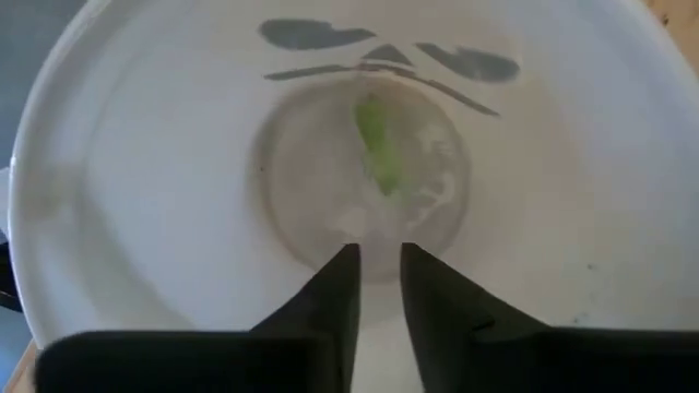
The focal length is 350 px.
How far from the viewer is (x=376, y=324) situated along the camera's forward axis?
0.201m

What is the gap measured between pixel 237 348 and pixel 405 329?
0.181 metres

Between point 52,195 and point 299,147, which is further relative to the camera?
point 299,147

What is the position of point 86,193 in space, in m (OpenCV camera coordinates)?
(-0.068, -0.001, 0.089)

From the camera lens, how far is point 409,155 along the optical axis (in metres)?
0.176

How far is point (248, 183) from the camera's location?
0.173 m

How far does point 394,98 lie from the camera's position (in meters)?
0.168

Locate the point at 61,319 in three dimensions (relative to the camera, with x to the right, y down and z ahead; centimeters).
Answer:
(-7.1, 3.0, 8.6)

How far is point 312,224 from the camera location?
18.9cm

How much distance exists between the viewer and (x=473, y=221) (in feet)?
0.592

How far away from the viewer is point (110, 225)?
0.319ft

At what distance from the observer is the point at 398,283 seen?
19.5cm

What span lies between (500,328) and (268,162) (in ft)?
0.472

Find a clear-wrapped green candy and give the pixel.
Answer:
(377, 147)

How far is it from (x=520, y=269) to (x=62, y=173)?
0.182 m

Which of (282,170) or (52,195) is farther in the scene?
(282,170)

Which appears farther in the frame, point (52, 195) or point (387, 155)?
point (387, 155)

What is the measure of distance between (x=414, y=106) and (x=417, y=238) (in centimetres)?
6.7
